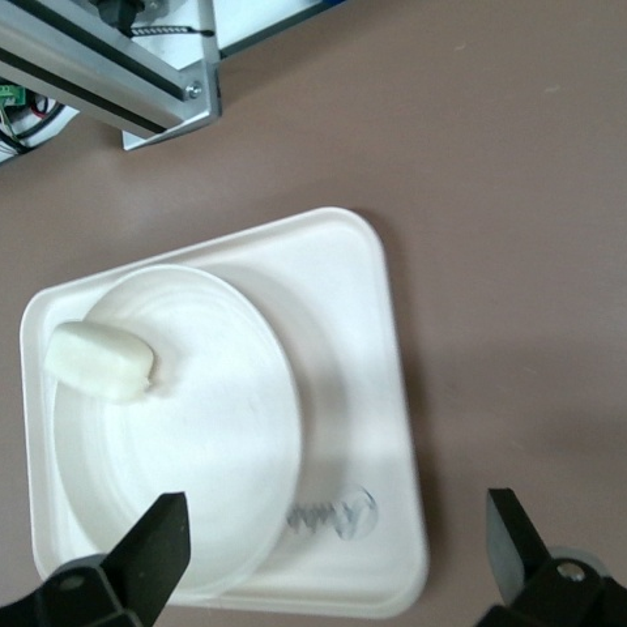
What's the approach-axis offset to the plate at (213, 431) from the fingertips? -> 6.0 inches
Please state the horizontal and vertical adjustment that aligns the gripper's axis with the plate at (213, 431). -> 3.4 inches left / 1.2 inches down
